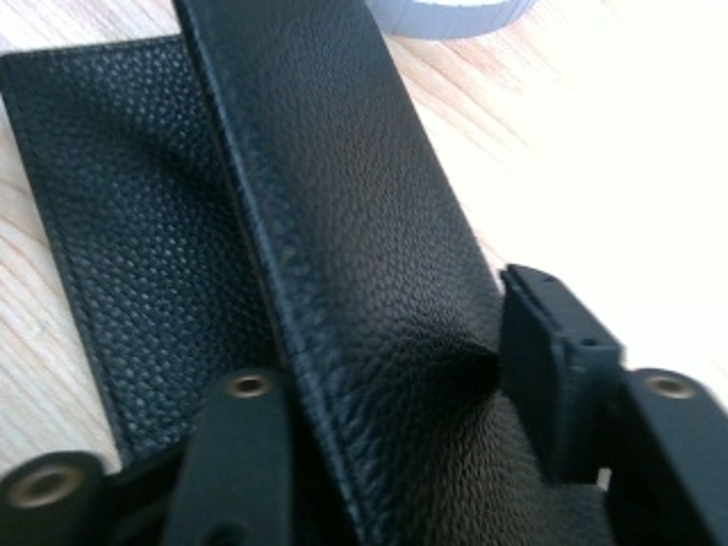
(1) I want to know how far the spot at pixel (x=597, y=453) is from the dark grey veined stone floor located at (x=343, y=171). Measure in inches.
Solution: can't see any dark grey veined stone floor
(2) Where in the image do you see the wallet, and how far from the camera (in inches)?
Solution: (x=351, y=262), 3.1 inches
(3) Taking depth into account, what's the distance between the spot at pixel (x=538, y=315) and the spot at pixel (x=174, y=412) in inches?
Solution: 2.6
